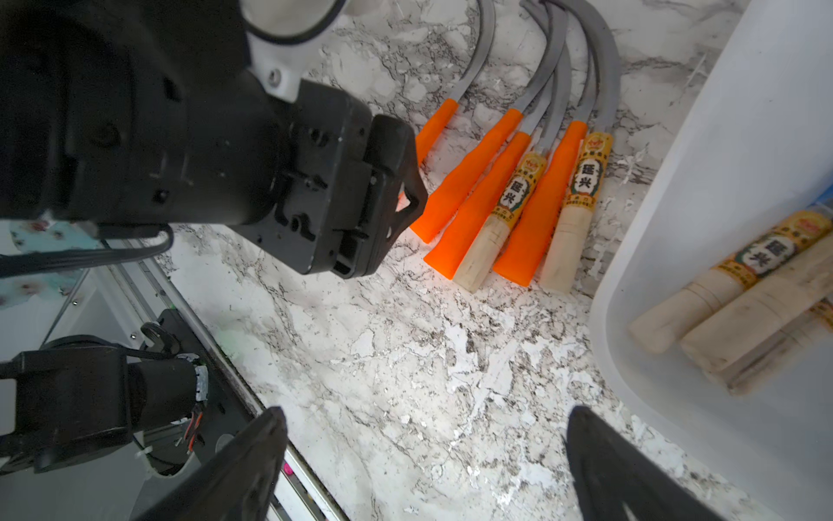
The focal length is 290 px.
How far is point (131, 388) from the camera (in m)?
0.270
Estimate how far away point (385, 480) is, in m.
0.262
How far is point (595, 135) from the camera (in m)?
0.244
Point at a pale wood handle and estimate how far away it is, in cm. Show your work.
Position in the image: (475, 266)
Endpoints: (463, 287), (501, 220)
Size in the image = sqrt((501 - 463)^2 + (287 - 220)^2) = 77 px
Actual size: about 6.2 cm
Distance = focal length * actual size / size in the image = 290 * 6.2 / 77 = 23.4 cm
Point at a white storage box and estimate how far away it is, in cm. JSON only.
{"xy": [747, 165], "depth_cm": 21.8}
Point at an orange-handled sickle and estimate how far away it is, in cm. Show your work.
Position in the image: (449, 194)
Endpoints: (419, 236), (512, 108)
Size in the image = sqrt((512 - 419)^2 + (236 - 108)^2) = 158 px
Actual size: about 14.5 cm
Distance = focal length * actual size / size in the image = 290 * 14.5 / 158 = 26.6 cm
